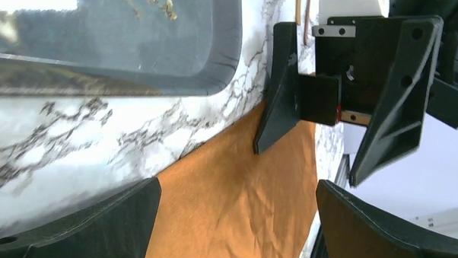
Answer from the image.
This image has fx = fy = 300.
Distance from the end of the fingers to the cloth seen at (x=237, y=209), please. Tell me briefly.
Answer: Right now, the cloth seen at (x=237, y=209) is 98 millimetres from the gripper tips.
